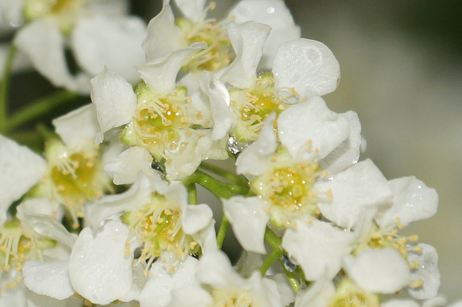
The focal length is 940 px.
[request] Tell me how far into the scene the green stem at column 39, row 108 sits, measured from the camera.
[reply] about 8.5 cm
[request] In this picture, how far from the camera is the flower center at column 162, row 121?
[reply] about 7.1 cm
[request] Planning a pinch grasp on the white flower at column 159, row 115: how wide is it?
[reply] about 1.1 cm
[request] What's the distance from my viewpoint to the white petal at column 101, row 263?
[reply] about 6.7 cm
